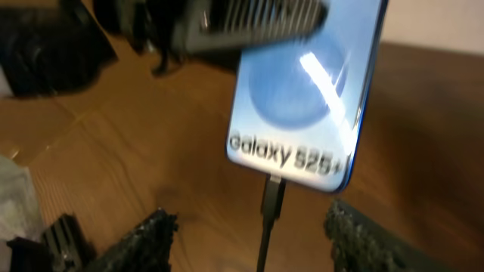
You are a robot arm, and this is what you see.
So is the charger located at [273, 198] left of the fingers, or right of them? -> right
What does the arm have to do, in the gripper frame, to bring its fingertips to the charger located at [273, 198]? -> right 0.020 m; down 0.022 m; forward 0.044 m
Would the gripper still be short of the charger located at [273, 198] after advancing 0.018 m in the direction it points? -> yes
